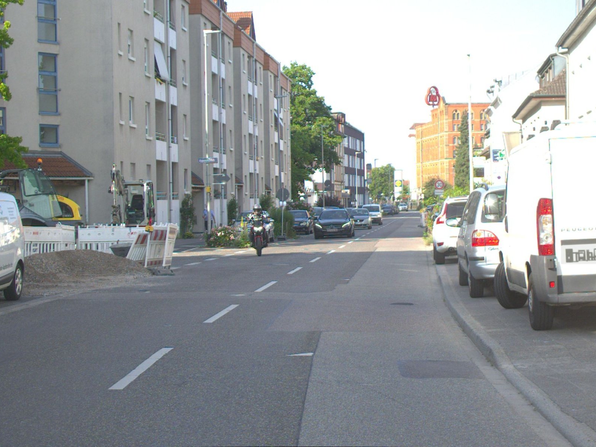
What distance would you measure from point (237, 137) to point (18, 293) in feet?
193

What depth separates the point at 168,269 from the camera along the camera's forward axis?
92.6ft

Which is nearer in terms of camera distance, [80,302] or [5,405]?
[5,405]

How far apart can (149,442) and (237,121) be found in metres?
71.6

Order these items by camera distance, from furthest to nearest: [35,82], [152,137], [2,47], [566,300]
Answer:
[152,137]
[35,82]
[2,47]
[566,300]

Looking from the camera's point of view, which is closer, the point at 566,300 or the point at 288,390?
the point at 288,390

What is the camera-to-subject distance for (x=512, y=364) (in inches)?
479

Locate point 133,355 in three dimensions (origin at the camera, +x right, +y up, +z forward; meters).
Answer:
(-1.65, -1.31, 12.80)

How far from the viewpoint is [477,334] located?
15247mm

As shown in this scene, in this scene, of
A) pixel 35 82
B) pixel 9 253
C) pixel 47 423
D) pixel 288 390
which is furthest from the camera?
pixel 35 82

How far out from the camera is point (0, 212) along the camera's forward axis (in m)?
19.3

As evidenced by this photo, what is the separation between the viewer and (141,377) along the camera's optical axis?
11.2m

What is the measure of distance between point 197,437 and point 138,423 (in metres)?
0.59

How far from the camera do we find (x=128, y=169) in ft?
146

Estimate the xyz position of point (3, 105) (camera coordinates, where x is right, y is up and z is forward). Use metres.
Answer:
(-10.45, 4.14, 45.21)

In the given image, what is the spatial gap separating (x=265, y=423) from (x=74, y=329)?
7.11 metres

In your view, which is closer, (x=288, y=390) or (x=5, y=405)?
(x=5, y=405)

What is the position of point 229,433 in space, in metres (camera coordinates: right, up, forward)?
(-0.46, -1.39, 8.49)

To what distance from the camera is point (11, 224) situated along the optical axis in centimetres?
1951

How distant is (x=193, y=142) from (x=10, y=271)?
44909mm

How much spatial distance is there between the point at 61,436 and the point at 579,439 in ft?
11.2

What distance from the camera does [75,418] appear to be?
8940mm

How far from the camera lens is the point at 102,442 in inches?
316
